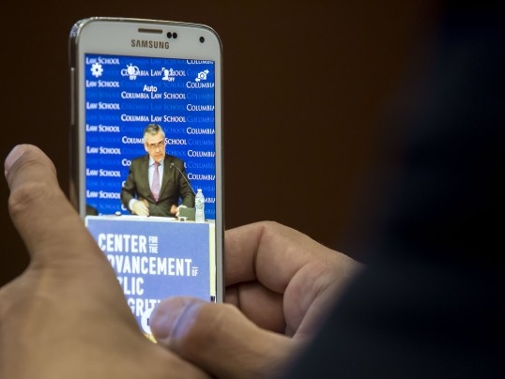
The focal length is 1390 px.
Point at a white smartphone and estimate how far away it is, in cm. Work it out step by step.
Pixel: (150, 155)
Opposite edges: (133, 20), (150, 338)
Apparent size = √((150 − 133)² + (338 − 20)²) = 318 px
Physical size ≈ 14.0 cm
Distance from the camera = focal length × physical size ÷ apparent size = 1390 × 14.0 ÷ 318 = 61.2 cm
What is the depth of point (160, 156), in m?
0.61
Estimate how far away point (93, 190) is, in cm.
59.4
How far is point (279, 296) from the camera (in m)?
0.66
